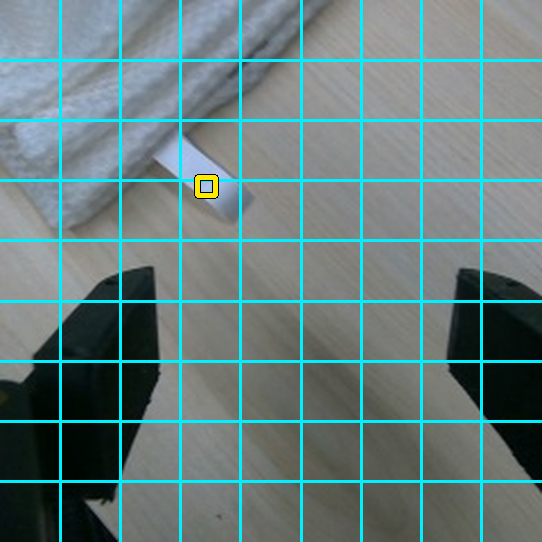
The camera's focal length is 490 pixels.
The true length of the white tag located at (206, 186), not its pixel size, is 31 mm.
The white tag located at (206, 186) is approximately 11 mm in width.
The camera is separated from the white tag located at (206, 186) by 145 mm.
